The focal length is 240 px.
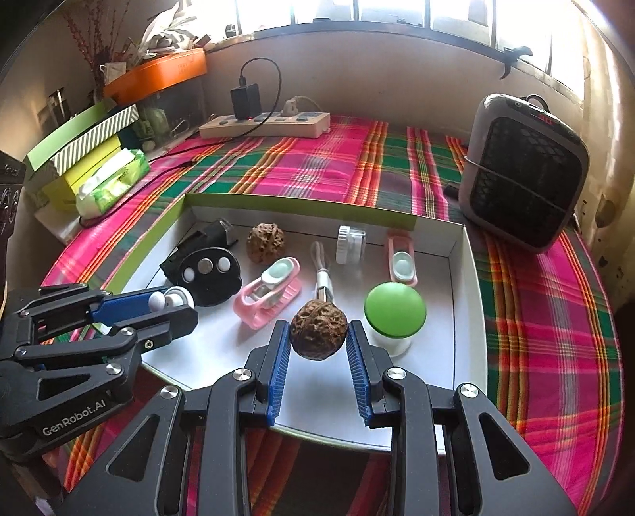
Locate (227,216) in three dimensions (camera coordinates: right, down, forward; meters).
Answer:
(-0.079, -0.045, 0.208)

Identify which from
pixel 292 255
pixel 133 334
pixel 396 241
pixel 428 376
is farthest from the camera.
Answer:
pixel 292 255

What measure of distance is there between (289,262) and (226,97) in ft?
1.858

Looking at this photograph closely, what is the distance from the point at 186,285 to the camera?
0.152 metres

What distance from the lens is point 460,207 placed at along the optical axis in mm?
208

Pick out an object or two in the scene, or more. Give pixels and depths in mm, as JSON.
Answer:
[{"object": "green mushroom toy", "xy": [393, 314], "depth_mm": 117}, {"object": "brown walnut", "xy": [318, 335], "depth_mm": 107}]

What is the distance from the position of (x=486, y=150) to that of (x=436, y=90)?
1.052ft

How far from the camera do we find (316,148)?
31.7cm

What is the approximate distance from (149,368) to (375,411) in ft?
0.360

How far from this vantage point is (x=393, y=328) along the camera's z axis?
11.2 cm

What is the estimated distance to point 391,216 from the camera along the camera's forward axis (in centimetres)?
16.5

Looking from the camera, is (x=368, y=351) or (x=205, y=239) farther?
(x=205, y=239)

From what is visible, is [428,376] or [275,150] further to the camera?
[275,150]

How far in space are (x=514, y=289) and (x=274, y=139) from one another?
382mm

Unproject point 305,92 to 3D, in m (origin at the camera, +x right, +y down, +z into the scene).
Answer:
(-0.022, -0.375, 0.430)

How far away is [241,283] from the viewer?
0.162 meters

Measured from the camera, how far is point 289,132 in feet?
1.159

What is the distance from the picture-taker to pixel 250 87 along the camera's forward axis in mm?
339
